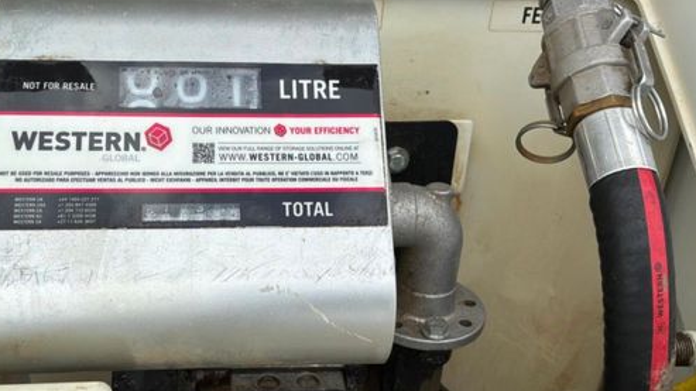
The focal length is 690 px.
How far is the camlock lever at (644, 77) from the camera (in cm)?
42.0
